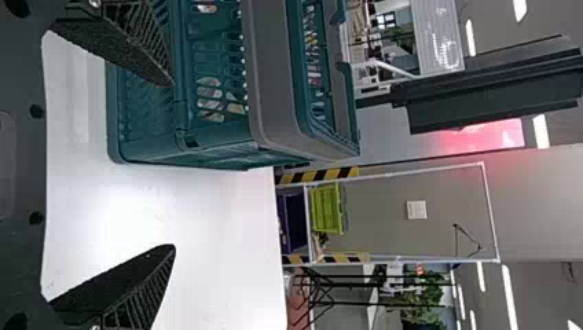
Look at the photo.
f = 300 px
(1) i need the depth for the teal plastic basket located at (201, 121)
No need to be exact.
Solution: 31 cm or so.
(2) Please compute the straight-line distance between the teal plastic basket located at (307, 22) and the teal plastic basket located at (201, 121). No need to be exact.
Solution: The distance is about 38 cm.
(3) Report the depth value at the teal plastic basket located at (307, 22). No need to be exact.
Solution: Around 59 cm.
